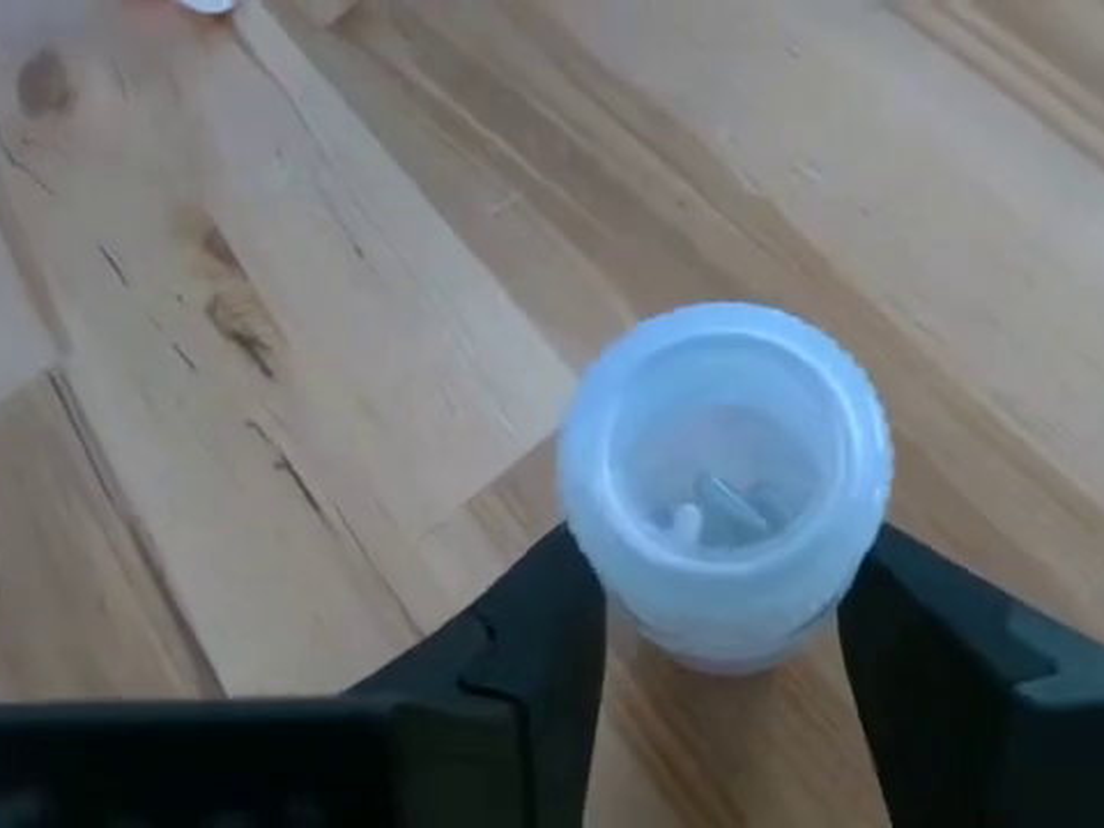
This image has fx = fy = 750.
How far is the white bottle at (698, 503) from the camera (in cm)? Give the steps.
Actual span ≈ 3.5 cm
Edges: (610, 592), (847, 355)
Apparent span = √((847 − 610)² + (592 − 355)²) = 335 px
Distance = focal length × actual span / apparent span = 750 × 3.5 / 335 = 7.8 cm
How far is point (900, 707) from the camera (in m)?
0.079
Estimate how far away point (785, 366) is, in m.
0.078
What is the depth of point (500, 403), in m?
0.147
